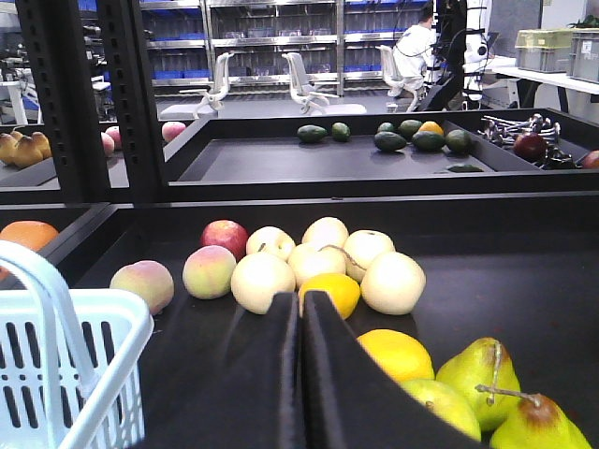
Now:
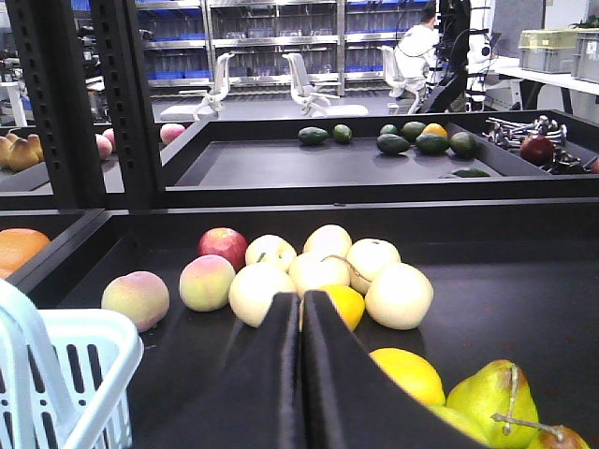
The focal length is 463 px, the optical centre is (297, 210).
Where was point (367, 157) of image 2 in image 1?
[364, 154]
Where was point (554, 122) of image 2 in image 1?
[548, 120]
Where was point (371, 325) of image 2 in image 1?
[365, 311]
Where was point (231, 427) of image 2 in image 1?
on the gripper
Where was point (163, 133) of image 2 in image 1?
[164, 131]
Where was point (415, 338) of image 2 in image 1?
[407, 322]
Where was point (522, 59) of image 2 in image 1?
[519, 58]
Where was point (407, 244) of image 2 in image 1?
[402, 236]
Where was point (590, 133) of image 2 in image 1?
[583, 131]
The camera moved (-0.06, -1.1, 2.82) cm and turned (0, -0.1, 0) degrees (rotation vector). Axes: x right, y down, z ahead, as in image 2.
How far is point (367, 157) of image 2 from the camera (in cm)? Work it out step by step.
Match in image 1: (364, 154)
Lens distortion: small
With the camera's turn undone = (364, 154) rotated by (0, 0.1, 0) degrees = (365, 154)
Shift in y = 154 - 157 = -3 px, too small to triangulate
Depth: about 130.7 cm
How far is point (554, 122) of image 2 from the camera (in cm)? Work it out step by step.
Match in image 1: (548, 120)
Lens distortion: small
With the camera's turn undone = (548, 120) rotated by (0, 0.1, 0) degrees = (549, 120)
Shift in x = 549 - 554 = -5 px, too small to triangulate
Depth: about 144.2 cm
